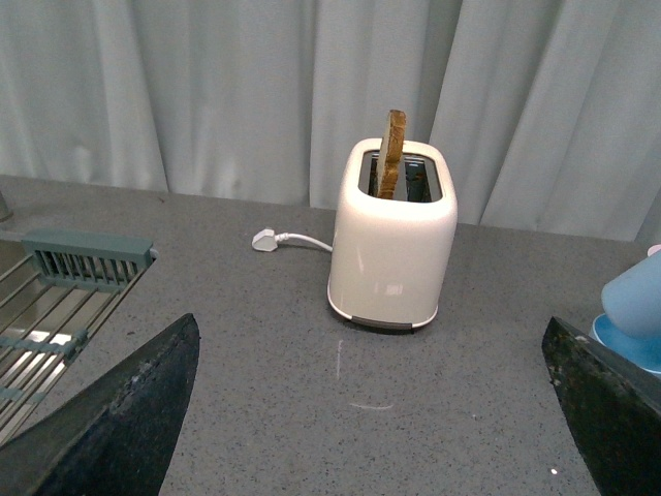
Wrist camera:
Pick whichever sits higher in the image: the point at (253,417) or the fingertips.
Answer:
the fingertips
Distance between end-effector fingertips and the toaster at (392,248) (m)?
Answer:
0.324 m
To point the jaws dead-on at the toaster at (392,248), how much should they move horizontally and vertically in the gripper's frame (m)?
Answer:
right: 0.054 m and down: 0.138 m
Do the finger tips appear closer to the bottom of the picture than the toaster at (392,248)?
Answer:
yes
